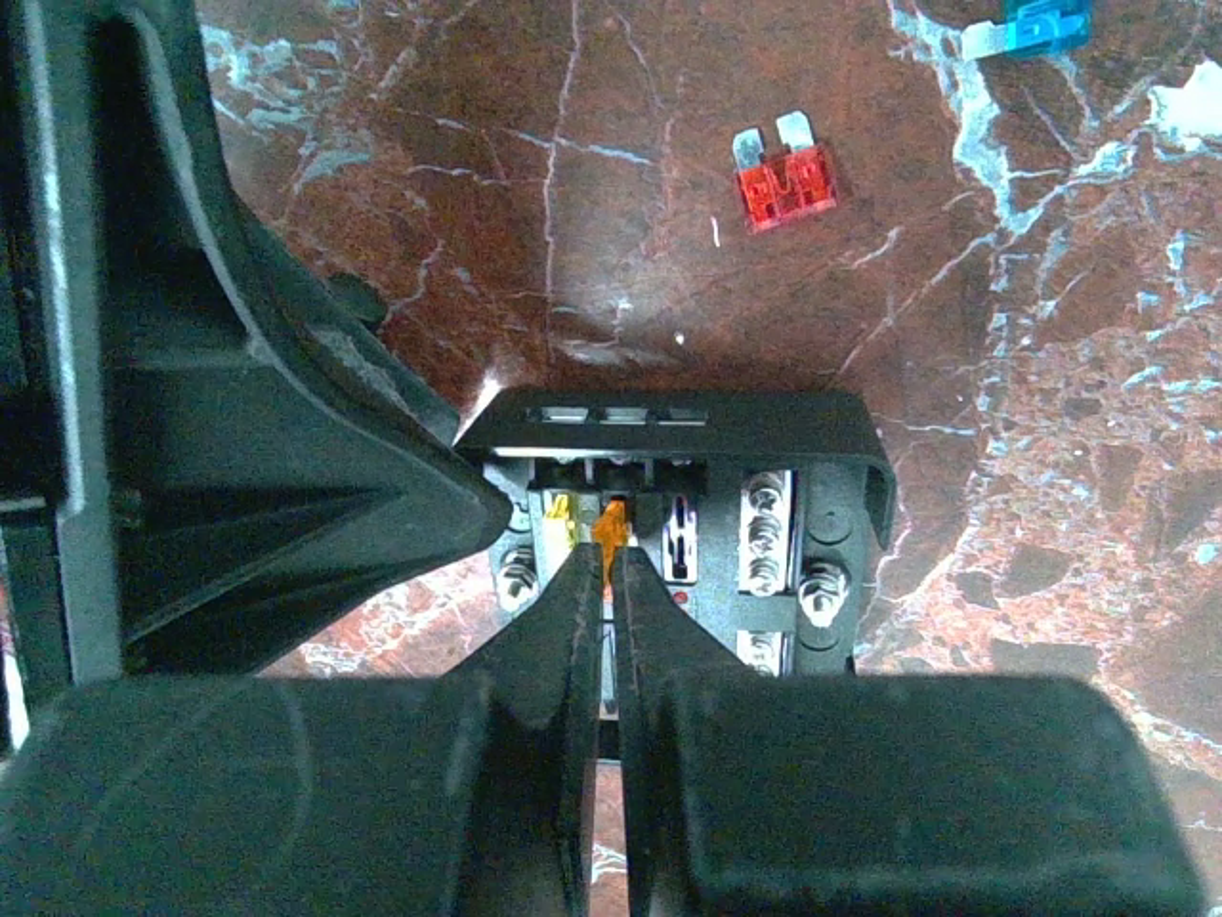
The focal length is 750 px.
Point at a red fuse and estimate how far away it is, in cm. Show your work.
Location: (787, 186)
Edges: (739, 184), (826, 155)
Size in the image = sqrt((826 - 739)**2 + (184 - 155)**2) = 92 px
Physical size ~ 1.7 cm
Depth = focal length * physical size / size in the image = 750 * 1.7 / 92 = 13.9 cm
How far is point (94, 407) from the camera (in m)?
0.071
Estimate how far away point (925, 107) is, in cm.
13.6
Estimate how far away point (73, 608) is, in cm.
8.5
